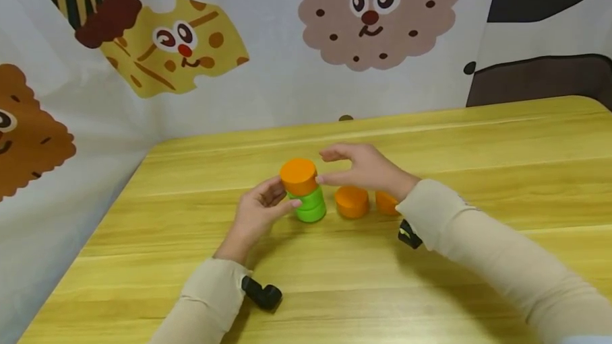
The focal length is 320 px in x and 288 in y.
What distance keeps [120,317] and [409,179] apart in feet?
1.501

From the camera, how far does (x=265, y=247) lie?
1.675 ft

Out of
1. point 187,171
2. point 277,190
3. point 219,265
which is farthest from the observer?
point 187,171

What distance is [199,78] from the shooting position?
0.651m

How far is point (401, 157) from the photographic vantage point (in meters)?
0.583

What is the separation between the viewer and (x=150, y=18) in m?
0.535

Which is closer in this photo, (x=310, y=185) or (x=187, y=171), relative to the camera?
(x=310, y=185)

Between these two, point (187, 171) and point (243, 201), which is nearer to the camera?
point (243, 201)

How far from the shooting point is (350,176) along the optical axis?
0.403 metres

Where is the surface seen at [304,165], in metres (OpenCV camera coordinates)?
(-0.001, -0.011, 0.464)

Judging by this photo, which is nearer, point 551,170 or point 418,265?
point 418,265

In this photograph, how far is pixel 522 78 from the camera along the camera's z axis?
62.5 centimetres

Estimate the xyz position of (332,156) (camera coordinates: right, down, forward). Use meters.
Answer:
(0.039, -0.025, 0.462)

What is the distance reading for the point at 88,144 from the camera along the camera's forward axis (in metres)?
0.623

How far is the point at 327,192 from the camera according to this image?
1.790 ft

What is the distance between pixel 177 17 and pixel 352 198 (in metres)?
0.454

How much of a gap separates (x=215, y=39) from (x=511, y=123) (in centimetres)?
60.4

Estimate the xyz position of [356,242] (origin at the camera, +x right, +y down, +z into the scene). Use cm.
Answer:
(7.9, 12.0, 49.0)

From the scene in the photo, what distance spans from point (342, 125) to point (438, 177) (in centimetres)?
26.3

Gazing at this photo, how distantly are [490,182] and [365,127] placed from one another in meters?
0.283

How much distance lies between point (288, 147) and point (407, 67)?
310 mm

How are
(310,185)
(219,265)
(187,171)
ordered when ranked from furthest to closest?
(187,171) > (310,185) > (219,265)

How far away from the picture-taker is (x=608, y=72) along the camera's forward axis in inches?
22.17
